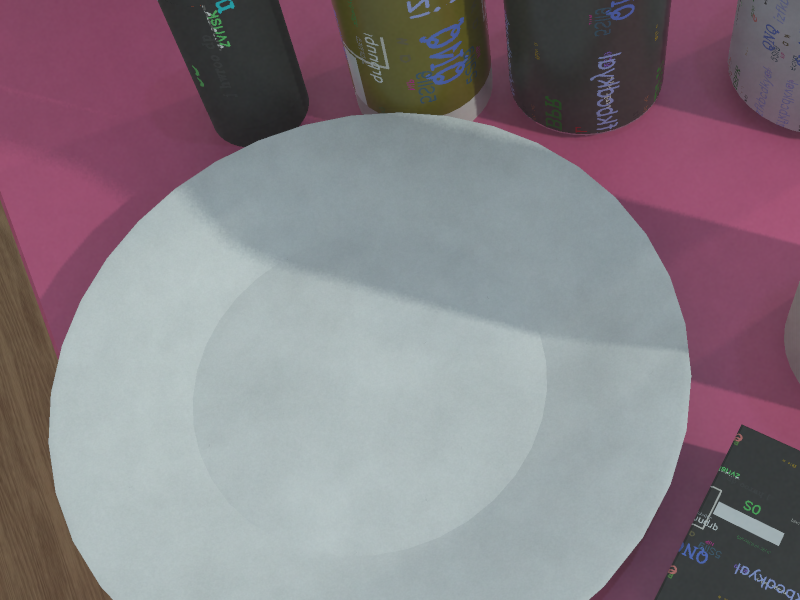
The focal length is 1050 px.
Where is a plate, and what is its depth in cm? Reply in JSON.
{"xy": [372, 376], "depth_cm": 44.6}
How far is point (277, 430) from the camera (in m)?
0.440
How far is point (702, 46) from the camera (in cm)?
52.0
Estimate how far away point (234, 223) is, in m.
0.488
